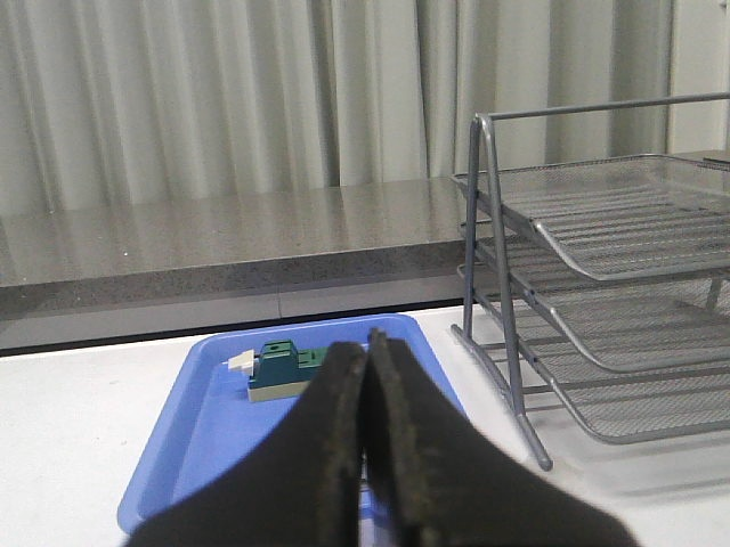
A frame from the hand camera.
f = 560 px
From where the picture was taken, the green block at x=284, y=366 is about 55 centimetres away.
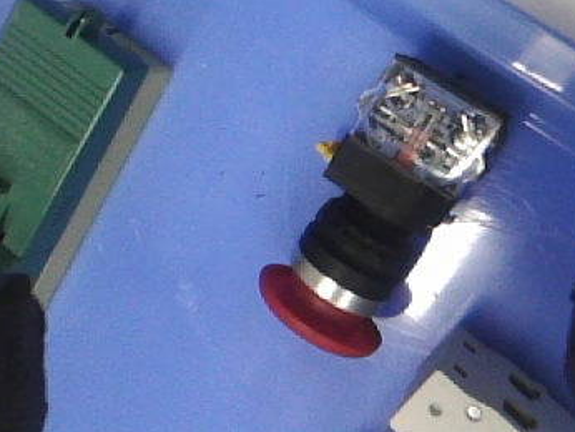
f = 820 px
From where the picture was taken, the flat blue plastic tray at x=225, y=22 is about 23 centimetres away.
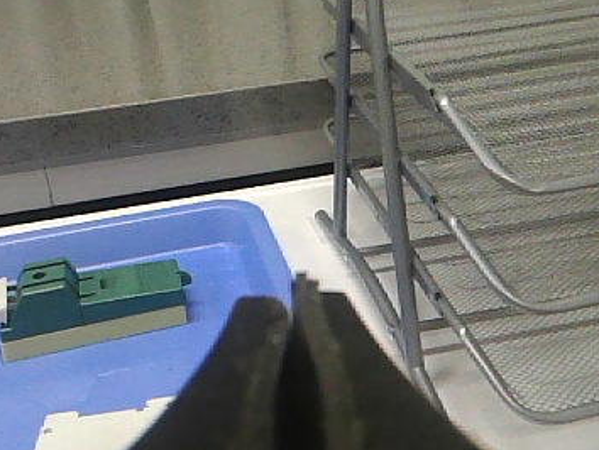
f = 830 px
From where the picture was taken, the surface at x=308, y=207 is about 70 centimetres away.
